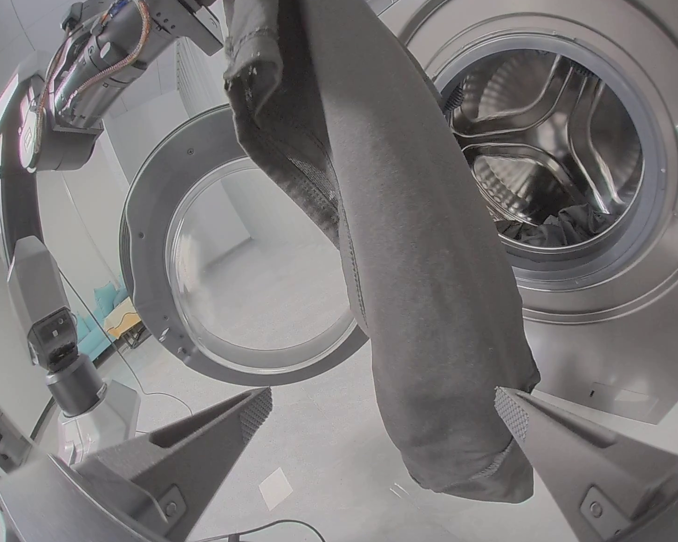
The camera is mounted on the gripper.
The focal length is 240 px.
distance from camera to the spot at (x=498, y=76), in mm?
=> about 354 millimeters
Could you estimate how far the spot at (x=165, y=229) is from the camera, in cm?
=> about 29.5 centimeters
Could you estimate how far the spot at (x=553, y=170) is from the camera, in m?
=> about 0.366 meters
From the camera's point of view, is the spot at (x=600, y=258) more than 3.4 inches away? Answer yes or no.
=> yes
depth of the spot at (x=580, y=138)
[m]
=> about 0.281 meters
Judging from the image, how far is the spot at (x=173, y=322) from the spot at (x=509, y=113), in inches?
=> about 29.2 inches
